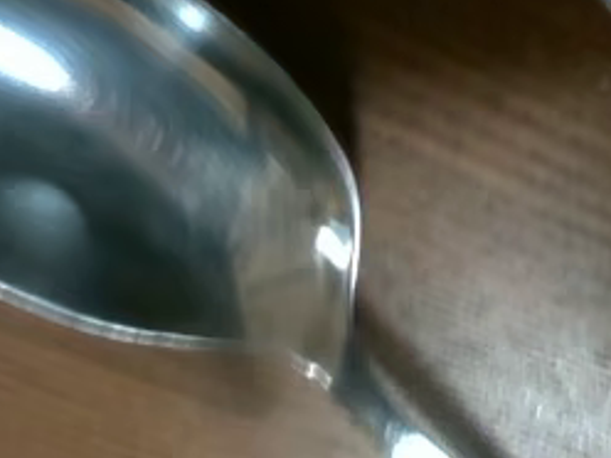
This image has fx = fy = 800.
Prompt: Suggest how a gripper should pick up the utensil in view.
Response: Grip it by the handle.

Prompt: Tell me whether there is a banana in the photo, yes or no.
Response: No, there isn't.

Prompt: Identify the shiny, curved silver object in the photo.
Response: It is a metal spoon.

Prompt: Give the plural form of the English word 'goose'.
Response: The plural of 'goose' is 'geese'.

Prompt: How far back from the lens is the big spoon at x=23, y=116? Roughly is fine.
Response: approx. 9 centimeters

